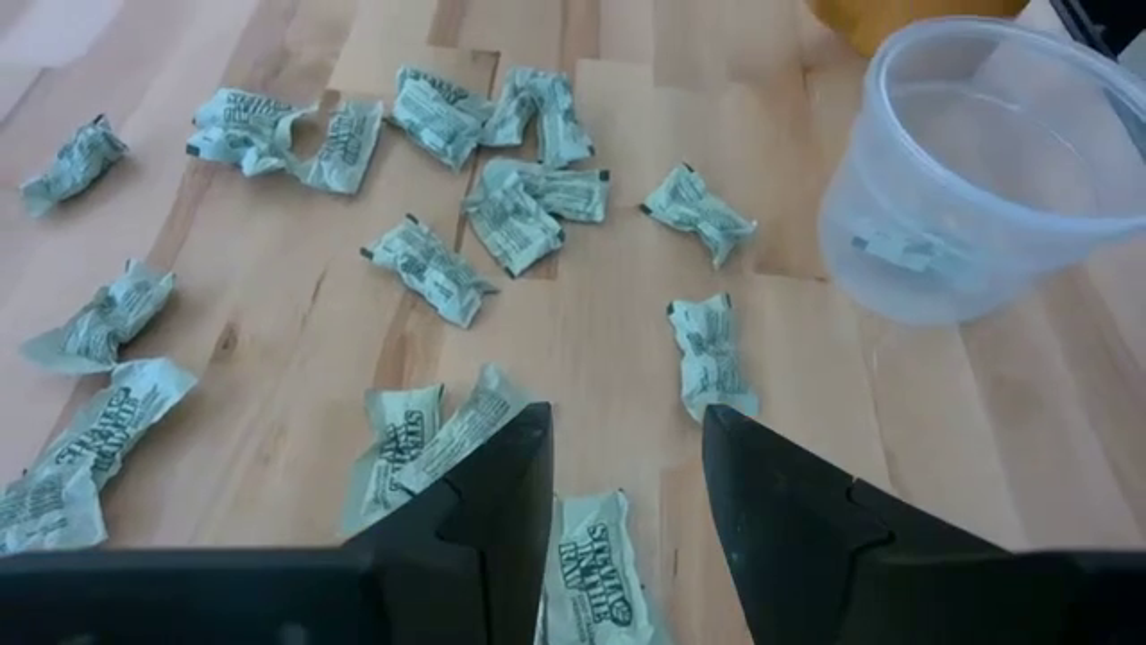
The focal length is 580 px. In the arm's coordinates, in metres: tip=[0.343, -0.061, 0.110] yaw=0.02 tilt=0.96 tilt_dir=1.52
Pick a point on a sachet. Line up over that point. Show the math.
Sachet: at (591, 572)
Spot straight below the gripper: (580, 558)
Offset right in the picture ≈ 0.004 m
Offset up in the picture ≈ -0.005 m
Picture right, in the arm's axes = (cos(yaw), sin(yaw)) = (cos(0.02), sin(0.02)) = (1.000, 0.020)
Picture up, in the arm's axes = (-sin(yaw), cos(yaw)) = (-0.020, 1.000)
Move = offset right × picture right + offset up × picture up = 0.004 × (1.000, 0.020) + (-0.005) × (-0.020, 1.000) = (0.004, -0.005) m
Target = tip + move = (0.343, -0.061) + (0.004, -0.005) = (0.347, -0.066) m
Length of the move = √(0.004² + (-0.005)²) = 0.006 m
Lined up before the move (within 0.02 m)? 0.006 < 0.02, so yes
